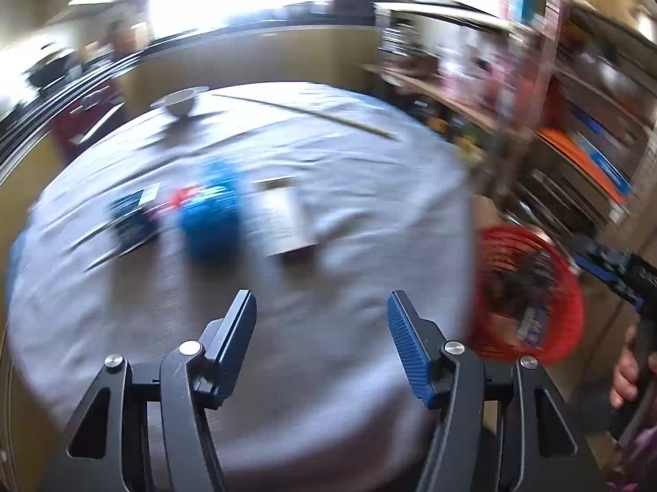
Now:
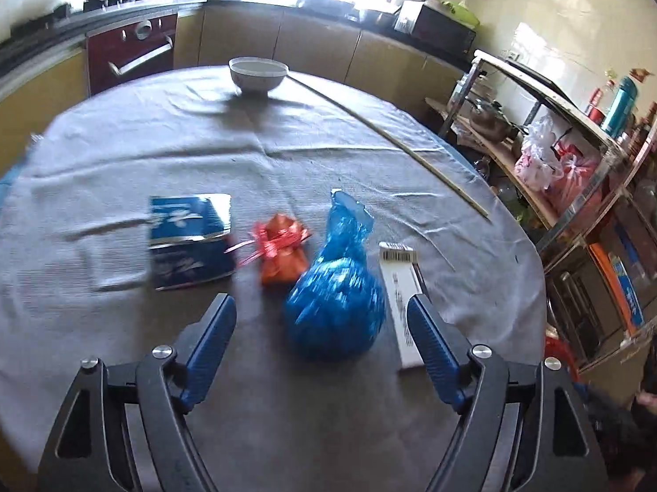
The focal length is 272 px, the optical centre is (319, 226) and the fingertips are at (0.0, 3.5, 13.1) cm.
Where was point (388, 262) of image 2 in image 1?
[268, 191]
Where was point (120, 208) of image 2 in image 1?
[98, 222]
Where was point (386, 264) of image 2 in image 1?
[265, 192]
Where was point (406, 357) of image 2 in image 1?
[278, 248]
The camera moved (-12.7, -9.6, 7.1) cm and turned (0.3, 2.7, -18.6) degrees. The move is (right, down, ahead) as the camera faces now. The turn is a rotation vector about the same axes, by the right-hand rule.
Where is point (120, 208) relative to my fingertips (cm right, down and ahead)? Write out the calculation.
Same point in image 1: (98, 222)
Lens distortion: too large to triangulate
Estimated depth ≈ 22.4 cm
Right of the camera ≈ -20.6 cm
Down from the camera ≈ -1.9 cm
From the fingertips = (right, down, depth) − fingertips = (-20.6, -1.9, 22.4) − (0.0, 3.5, 13.1) = (-20.6, -5.4, 9.3) cm
Between the fingers? no
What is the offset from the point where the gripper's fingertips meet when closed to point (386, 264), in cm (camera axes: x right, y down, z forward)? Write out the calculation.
Same point in image 1: (265, 192)
Lens distortion: small
Without the rotation = (265, 192) rotated by (-0.3, -2.7, 18.6) degrees = (265, 175)
Shift in x = 265 − 386 = -121 px
Pixels from centre = 265 − 319 = -54 px
Depth = (focal length × move right − pixels from centre × move ahead) / shift = (272 × (-12.7) − (-54) × 7.1) / (-121) = (-3454.4 − (-383.4)) / (-121) = -3071 / (-121) = 25.4 cm
Right of the camera ≈ 6.5 cm
Down from the camera ≈ 3.7 cm
From the fingertips = (right, down, depth) − fingertips = (6.5, 3.7, 25.4) − (0.0, 3.5, 13.1) = (6.5, 0.2, 12.3) cm
Between the fingers? no
